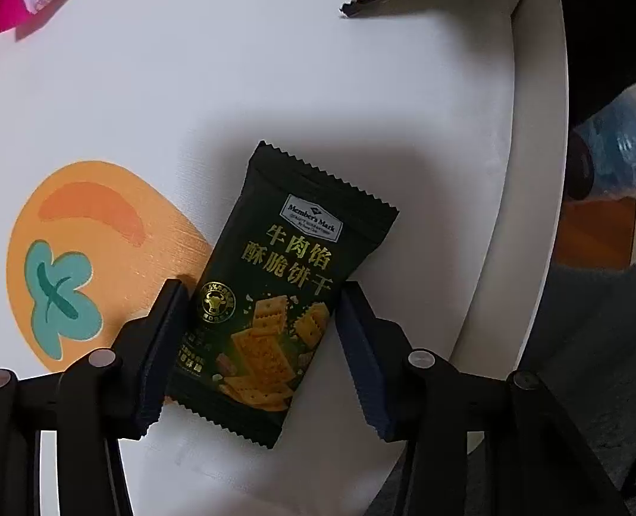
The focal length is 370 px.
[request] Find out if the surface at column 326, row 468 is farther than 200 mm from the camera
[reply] No.
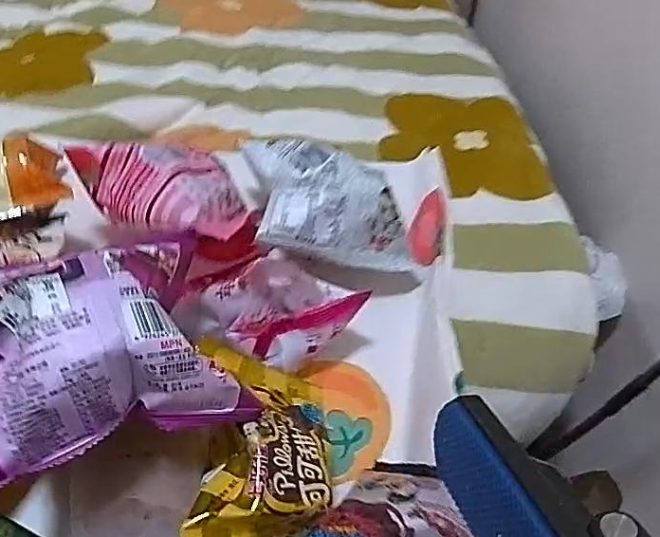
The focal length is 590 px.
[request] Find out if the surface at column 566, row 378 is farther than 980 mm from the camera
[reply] No.
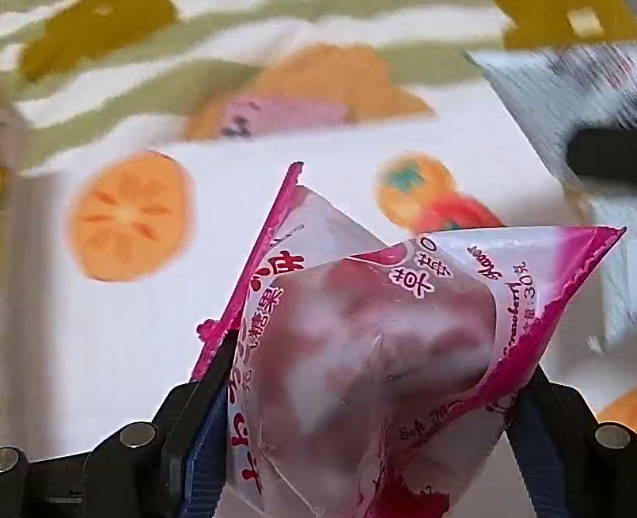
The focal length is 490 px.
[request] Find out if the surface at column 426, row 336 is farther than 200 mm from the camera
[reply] No.
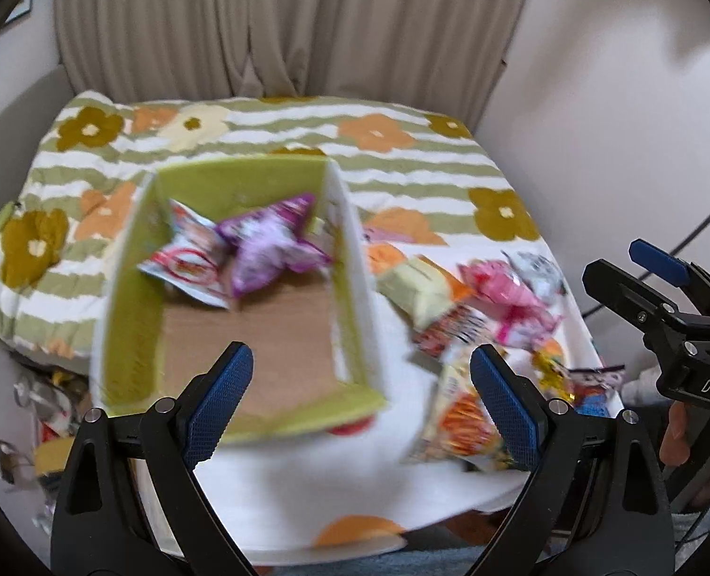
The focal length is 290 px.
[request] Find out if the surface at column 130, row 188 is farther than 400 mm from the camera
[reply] Yes.
